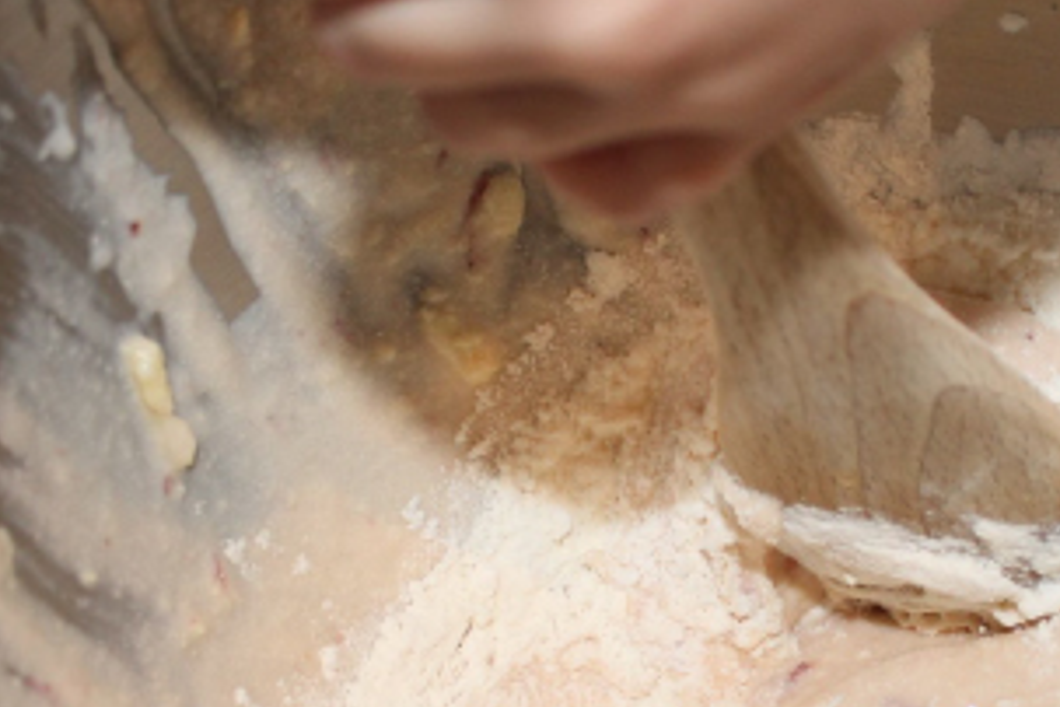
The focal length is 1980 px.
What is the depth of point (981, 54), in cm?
30.9
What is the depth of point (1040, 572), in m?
0.31
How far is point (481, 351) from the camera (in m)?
0.32
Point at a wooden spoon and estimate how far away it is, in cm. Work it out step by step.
Location: (886, 418)
Edges: (701, 204), (1051, 610)
Size in pixels = √((1051 - 701)² + (610 - 204)²) = 536 px
Physical size ≈ 8.0 cm
Distance from the camera = focal length × physical size / size in pixels = 1980 × 8.0 / 536 = 29.6 cm
